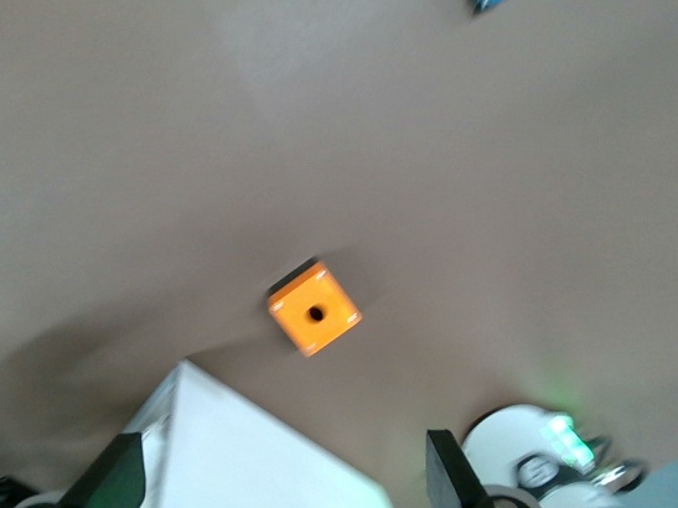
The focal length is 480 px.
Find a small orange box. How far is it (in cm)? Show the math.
Location: (309, 304)
Opposite edges: (282, 328), (339, 286)
Span in pixels = sqrt((339 - 282)^2 + (328 - 286)^2) = 71 px
True span: about 8.0 cm
Depth = focal length * true span / span in pixels = 480 * 8.0 / 71 = 54.1 cm
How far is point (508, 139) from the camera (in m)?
0.584
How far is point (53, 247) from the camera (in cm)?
54.3
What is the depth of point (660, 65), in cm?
58.5
